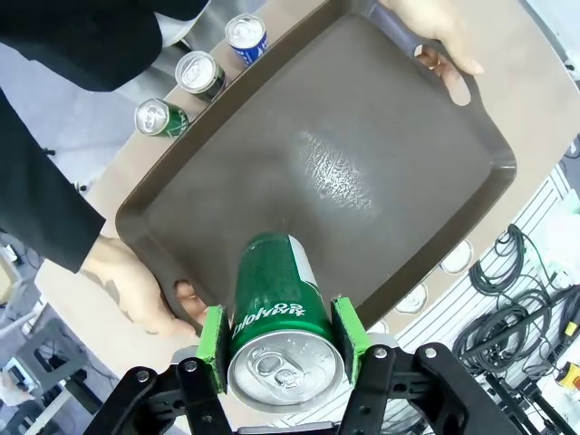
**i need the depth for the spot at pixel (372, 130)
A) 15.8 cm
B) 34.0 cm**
B

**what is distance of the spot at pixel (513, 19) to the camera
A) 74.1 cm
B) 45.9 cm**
B

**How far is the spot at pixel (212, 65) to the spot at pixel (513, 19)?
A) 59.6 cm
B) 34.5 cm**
A

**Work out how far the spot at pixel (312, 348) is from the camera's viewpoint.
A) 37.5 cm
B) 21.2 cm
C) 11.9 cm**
C

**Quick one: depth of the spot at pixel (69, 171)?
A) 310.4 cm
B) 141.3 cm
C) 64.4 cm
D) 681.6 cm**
B

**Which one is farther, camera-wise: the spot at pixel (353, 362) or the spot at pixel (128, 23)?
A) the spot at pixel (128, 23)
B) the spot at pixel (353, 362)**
A

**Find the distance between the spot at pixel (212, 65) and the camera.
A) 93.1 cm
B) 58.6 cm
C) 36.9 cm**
C

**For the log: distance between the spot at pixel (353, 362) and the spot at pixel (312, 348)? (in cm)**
1.7 cm

